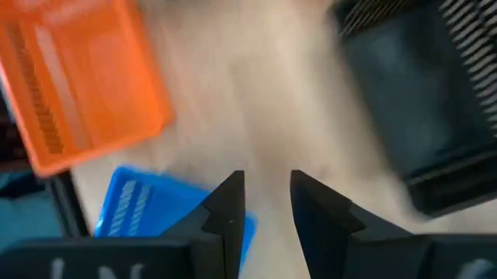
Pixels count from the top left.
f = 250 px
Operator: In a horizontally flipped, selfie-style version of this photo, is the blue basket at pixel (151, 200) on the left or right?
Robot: Right
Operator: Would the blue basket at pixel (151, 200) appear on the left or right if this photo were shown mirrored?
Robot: Right
